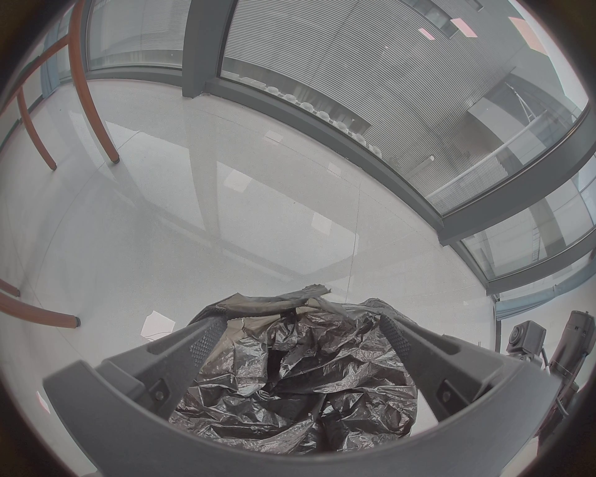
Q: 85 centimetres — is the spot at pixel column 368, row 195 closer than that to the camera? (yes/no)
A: yes
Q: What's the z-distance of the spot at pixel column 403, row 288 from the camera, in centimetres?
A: 48
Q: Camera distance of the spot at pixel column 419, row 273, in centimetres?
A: 55
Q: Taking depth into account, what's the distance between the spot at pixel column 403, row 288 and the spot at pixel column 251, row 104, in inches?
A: 35
